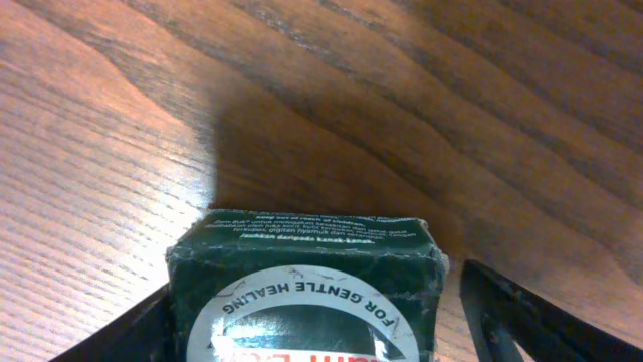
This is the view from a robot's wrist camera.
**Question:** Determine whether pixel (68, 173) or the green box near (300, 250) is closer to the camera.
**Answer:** the green box near (300, 250)

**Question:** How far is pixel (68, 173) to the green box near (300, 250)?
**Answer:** 7.6 cm

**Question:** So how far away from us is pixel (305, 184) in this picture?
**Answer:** 9.3 cm

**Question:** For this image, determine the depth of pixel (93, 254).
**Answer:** 10.2 cm

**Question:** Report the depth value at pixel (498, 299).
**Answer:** 7.3 cm

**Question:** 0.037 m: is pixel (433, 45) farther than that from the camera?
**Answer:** yes

